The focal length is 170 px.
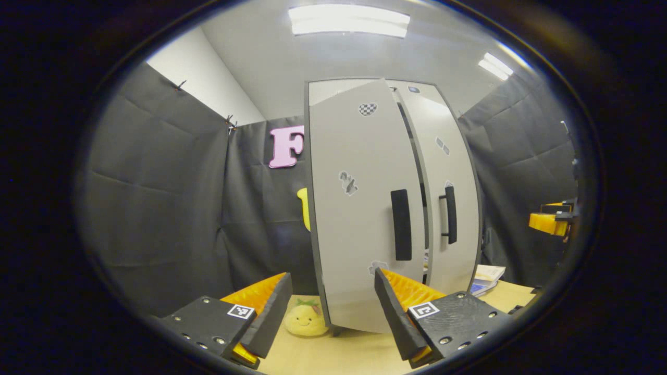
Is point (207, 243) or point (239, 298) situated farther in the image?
point (207, 243)

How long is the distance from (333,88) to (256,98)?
236.4 cm

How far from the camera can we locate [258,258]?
0.873m

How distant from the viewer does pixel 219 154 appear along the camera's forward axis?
96.6 cm

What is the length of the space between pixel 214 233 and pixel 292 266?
527mm

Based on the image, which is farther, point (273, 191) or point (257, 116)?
point (257, 116)

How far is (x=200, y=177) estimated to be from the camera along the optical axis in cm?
77.0

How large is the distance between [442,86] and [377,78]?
2.414 m

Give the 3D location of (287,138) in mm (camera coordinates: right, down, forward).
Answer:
(-325, -418, 1109)

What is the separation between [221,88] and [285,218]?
1.846m

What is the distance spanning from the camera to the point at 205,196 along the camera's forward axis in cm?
78.5

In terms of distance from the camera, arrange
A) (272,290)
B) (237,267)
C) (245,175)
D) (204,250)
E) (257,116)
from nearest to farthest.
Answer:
(272,290) < (204,250) < (237,267) < (245,175) < (257,116)

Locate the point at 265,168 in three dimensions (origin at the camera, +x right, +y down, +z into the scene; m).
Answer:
(-0.453, -0.163, 1.050)

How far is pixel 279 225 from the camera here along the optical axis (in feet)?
3.139

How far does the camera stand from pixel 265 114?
101.07 inches

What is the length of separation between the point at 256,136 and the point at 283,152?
296mm

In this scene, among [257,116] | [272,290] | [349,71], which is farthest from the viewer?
[257,116]

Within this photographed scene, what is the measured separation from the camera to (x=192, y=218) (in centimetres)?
64.8

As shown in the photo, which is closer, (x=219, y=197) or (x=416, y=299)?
(x=416, y=299)

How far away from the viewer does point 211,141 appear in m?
0.895

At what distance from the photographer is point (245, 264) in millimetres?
841

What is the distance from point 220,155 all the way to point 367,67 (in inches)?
82.91

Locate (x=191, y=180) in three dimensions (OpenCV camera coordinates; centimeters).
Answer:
(-79.8, -6.0, 69.1)
